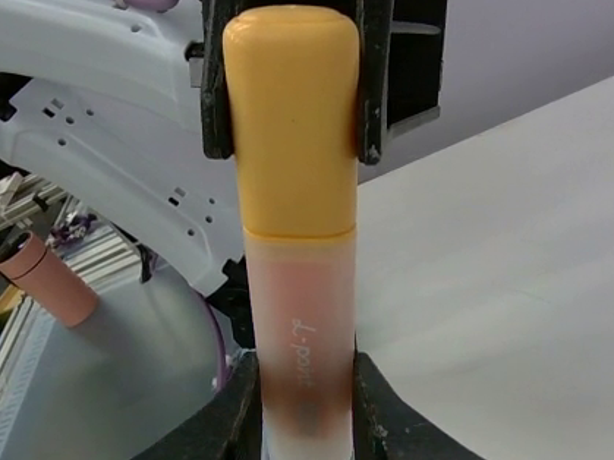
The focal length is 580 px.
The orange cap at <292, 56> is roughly 2.2cm across.
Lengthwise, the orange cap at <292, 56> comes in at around 4.1cm.
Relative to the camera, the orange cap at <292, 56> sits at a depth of 9.6cm.
